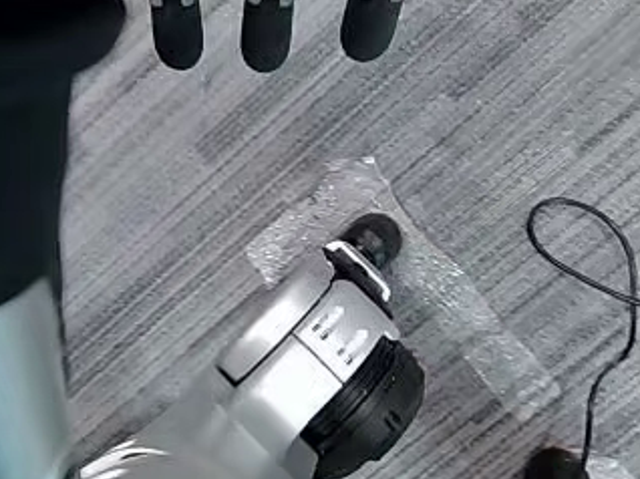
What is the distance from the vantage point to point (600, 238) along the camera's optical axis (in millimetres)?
675

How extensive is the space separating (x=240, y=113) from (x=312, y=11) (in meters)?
0.141

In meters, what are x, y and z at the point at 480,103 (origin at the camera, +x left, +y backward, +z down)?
(-0.168, -0.675, -0.146)

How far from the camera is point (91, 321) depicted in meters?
0.706

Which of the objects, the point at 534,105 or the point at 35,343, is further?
the point at 534,105

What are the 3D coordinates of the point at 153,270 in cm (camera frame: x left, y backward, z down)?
(19.5, -70.0, 3.7)

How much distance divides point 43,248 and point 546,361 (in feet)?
2.127

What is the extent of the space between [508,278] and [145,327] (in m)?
0.404

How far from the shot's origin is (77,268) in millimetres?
705

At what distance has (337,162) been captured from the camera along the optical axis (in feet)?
2.242

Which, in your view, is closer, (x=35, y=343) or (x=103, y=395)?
(x=35, y=343)

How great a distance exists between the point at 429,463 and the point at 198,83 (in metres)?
0.492

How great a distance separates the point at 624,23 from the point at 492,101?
149 mm

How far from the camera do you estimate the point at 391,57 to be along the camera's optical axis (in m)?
0.678

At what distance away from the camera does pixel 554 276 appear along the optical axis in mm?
678

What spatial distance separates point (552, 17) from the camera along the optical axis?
0.669 m

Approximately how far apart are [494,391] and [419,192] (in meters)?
0.223

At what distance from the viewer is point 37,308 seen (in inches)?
4.67

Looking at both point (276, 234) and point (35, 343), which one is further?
point (276, 234)

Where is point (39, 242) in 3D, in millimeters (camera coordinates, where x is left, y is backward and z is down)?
(54, -110, 1)

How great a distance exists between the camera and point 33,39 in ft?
0.272
